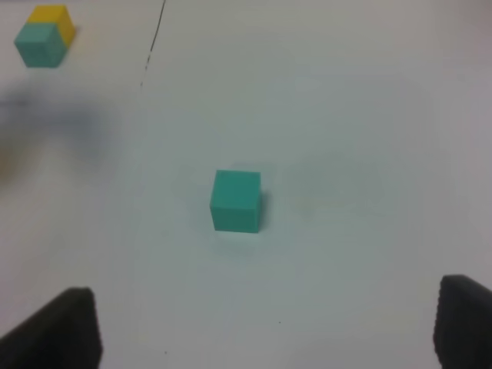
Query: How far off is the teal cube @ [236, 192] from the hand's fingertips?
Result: 260 mm.
